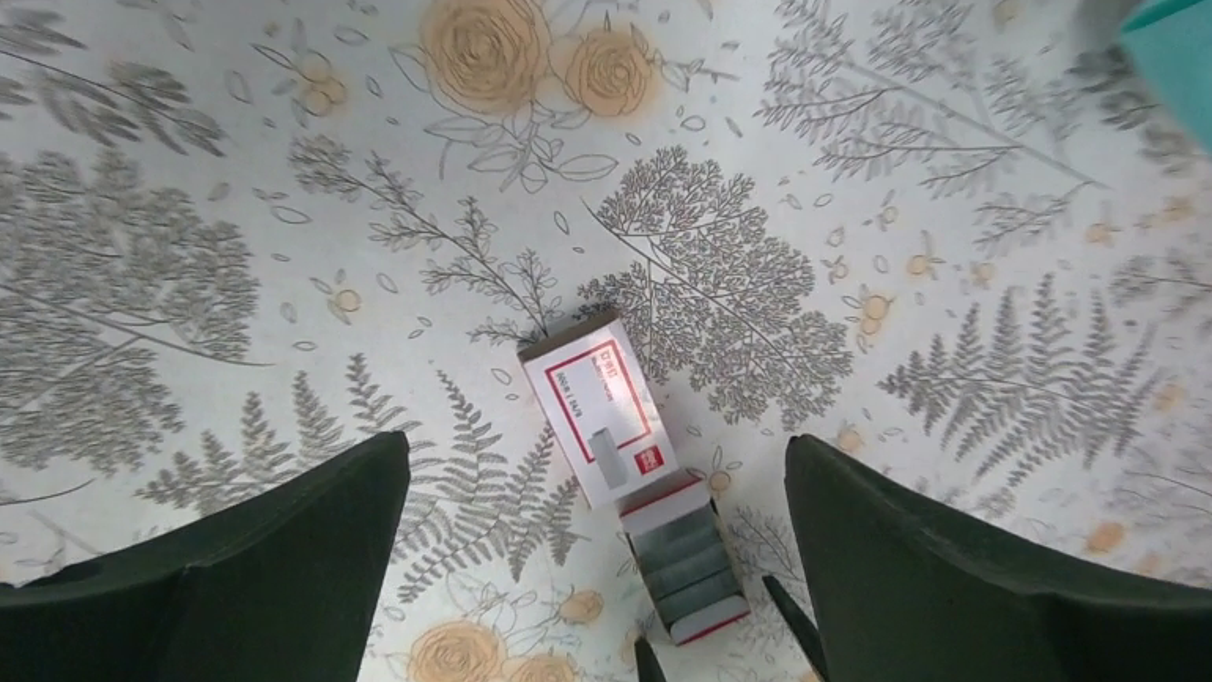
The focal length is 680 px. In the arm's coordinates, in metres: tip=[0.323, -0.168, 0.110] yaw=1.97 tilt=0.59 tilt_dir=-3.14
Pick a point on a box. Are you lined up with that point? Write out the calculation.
Box: at (583, 370)
Spot straight below the gripper: (529, 324)
Error right in the picture ≈ 0.017 m
Error up in the picture ≈ -0.015 m
Picture right, in the arm's axes = (cos(yaw), sin(yaw)) = (cos(1.97), sin(1.97)) = (-0.389, 0.921)
Picture up, in the arm's axes = (-sin(yaw), cos(yaw)) = (-0.921, -0.389)
Move = error right × picture right + error up × picture up = 0.017 × (-0.389, 0.921) + (-0.015) × (-0.921, -0.389) = (0.007, 0.021) m
Goal = tip + move = (0.323, -0.168) + (0.007, 0.021) = (0.330, -0.147) m
Distance to move = √(0.007² + 0.021²) = 0.022 m
Lined up (within 0.02 m)? 0.022 ≥ 0.02, so no
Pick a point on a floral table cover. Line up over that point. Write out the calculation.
Floral table cover: at (301, 183)
Spot straight below the gripper: (529, 324)
Error right in the picture ≈ -0.070 m
Error up in the picture ≈ 0.051 m
Picture right, in the arm's axes = (cos(yaw), sin(yaw)) = (cos(1.97), sin(1.97)) = (-0.389, 0.921)
Picture up, in the arm's axes = (-sin(yaw), cos(yaw)) = (-0.921, -0.389)
Move = error right × picture right + error up × picture up = -0.070 × (-0.389, 0.921) + 0.051 × (-0.921, -0.389) = (-0.020, -0.084) m
Goal = tip + move = (0.323, -0.168) + (-0.020, -0.084) = (0.303, -0.252) m
Distance to move = √((-0.020)² + (-0.084)²) = 0.086 m
Lined up to begin with (within 0.02 m)? 0.086 ≥ 0.02, so no
